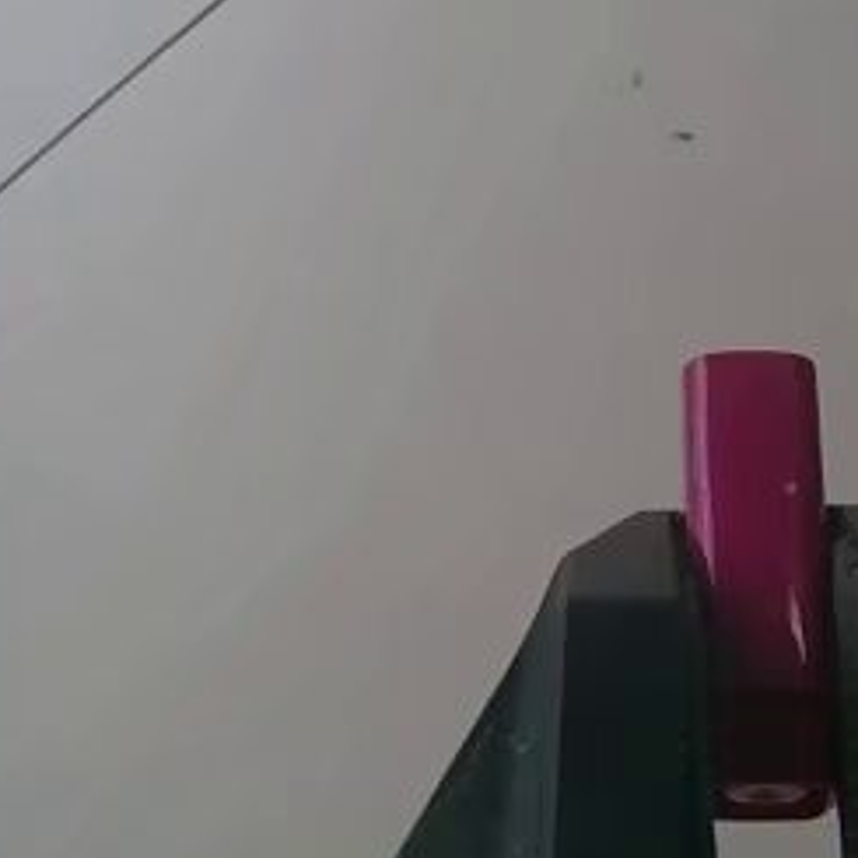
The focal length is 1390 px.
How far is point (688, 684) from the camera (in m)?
0.073
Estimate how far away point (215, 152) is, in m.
0.243
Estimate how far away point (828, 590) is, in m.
0.092
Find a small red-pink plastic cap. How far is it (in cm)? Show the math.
Location: (758, 530)
Edge pixels: (742, 353), (782, 817)
Size in pixels = √((782 − 742)² + (817 − 353)²) = 466 px
True size ≈ 3.3 cm
Distance = focal length × true size ÷ size in pixels = 1390 × 3.3 ÷ 466 = 9.8 cm
